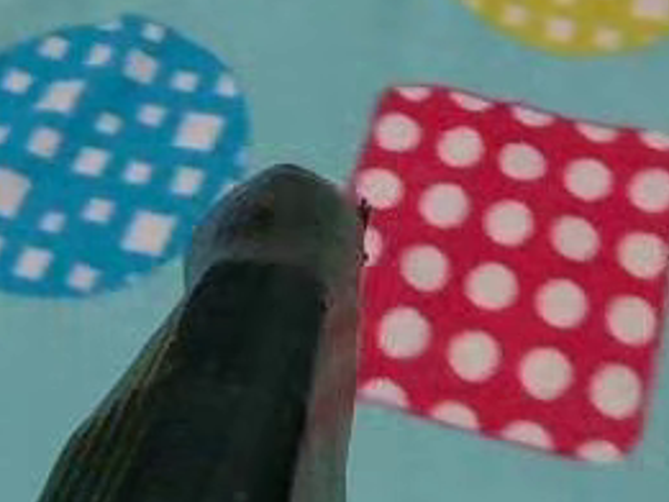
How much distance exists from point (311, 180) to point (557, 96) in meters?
0.37

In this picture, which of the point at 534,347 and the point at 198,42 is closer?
the point at 534,347

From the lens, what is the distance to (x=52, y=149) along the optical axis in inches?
17.46

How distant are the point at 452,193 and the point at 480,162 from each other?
0.063 feet

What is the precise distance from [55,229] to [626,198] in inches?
9.14

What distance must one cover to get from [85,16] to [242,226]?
16.42 inches

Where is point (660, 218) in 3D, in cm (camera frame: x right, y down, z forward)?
(13.4, -1.3, 41.6)

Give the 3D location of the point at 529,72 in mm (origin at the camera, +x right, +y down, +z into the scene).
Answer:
(86, -79, 449)

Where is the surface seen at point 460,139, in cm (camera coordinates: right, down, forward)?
(5.4, -4.8, 43.7)

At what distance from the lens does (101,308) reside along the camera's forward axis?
0.41 meters

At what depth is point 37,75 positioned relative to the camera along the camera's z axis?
1.514ft

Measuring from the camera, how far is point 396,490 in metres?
0.38

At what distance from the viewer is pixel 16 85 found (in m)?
0.46

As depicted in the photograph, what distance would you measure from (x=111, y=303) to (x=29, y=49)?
0.13 m

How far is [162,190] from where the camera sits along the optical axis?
433mm

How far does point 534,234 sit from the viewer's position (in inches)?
16.36

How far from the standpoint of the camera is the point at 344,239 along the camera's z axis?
0.09 metres

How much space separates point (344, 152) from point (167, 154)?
0.242 feet

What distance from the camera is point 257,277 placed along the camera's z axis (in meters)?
0.08
